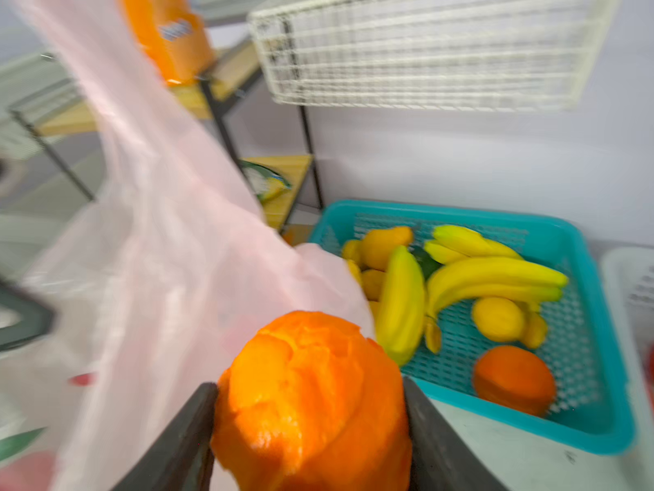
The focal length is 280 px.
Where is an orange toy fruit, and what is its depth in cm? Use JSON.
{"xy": [310, 418], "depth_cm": 6.6}
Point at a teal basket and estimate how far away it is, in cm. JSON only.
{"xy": [588, 422], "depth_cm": 25.3}
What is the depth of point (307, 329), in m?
0.086
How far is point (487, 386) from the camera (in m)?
0.310
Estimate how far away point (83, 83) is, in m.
0.130
